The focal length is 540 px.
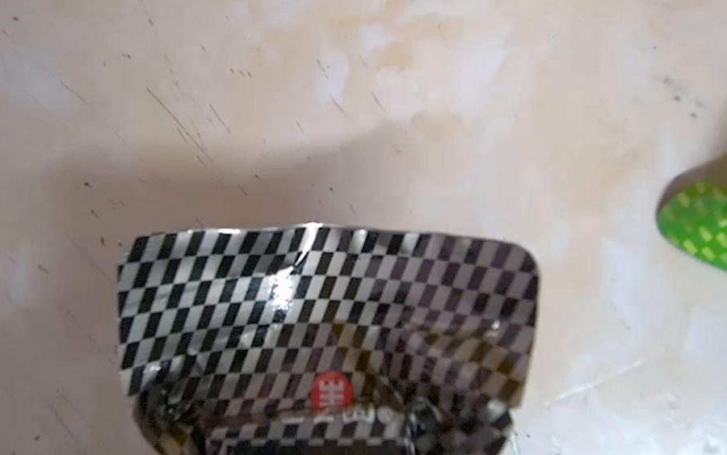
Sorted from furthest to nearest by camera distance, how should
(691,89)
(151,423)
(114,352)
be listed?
(691,89) → (114,352) → (151,423)

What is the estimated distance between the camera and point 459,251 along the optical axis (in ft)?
0.27

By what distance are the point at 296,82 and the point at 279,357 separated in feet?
0.21

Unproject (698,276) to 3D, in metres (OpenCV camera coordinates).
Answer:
(0.076, 0.010, 0.132)

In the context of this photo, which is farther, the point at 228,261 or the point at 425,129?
the point at 425,129

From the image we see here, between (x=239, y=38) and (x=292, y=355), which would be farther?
(x=239, y=38)

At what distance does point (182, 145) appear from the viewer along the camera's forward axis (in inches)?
4.66

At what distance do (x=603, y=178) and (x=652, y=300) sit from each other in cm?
2.8

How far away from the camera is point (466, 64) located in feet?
0.42

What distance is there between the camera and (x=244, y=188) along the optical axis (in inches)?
4.70

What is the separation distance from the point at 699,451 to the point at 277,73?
0.406 ft

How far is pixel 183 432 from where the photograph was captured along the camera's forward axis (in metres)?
0.08

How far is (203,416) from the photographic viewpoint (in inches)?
3.13

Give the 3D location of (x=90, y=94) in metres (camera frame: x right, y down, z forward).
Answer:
(-0.061, -0.028, 0.117)

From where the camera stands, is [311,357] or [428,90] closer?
[311,357]

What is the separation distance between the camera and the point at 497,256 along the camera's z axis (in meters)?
0.08

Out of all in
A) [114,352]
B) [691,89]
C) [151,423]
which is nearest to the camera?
[151,423]

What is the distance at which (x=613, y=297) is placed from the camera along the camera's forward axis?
129 mm

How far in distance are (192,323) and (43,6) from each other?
8.4 cm

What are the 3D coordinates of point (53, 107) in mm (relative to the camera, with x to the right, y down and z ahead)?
(-69, -25, 115)

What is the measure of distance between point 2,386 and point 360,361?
0.269 ft

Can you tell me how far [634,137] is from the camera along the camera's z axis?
0.13 metres

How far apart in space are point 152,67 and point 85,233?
1.49 inches
